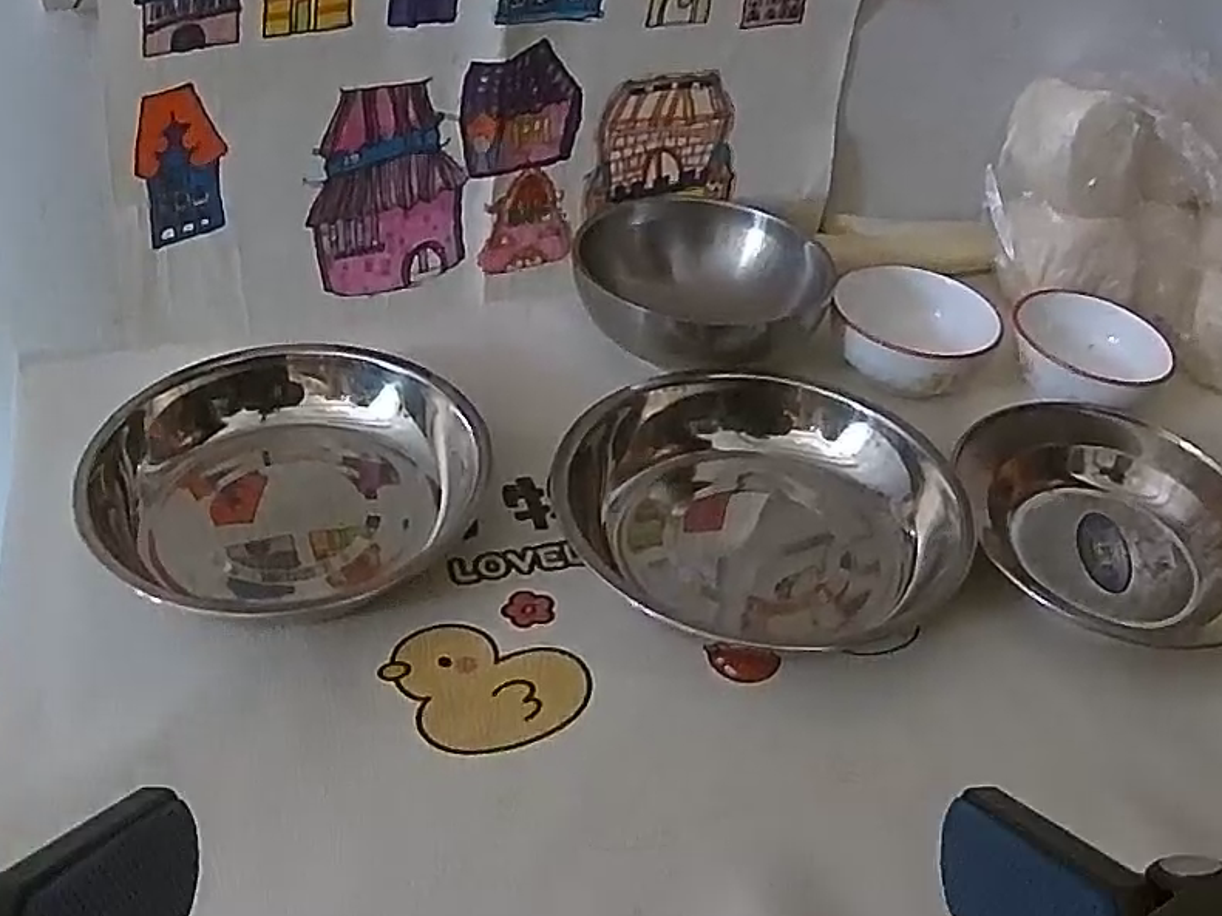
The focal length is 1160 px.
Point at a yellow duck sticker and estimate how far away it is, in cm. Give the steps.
Position in the image: (482, 700)
Edge pixels: (380, 669), (574, 719)
Apparent span = √((574 - 380)² + (719 - 669)²) = 200 px
Physical span ≈ 7.1 cm
Depth = focal length × physical span / apparent span = 1160 × 7.1 / 200 = 41.2 cm
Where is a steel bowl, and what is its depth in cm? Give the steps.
Position in the image: (268, 484)
Edge pixels: (76, 482), (487, 482)
Apparent span = 487 - 76 = 411 px
Physical span ≈ 16.4 cm
Depth = focal length × physical span / apparent span = 1160 × 16.4 / 411 = 46.3 cm
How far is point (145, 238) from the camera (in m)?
0.517
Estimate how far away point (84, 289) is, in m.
0.523
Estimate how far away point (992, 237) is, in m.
0.632
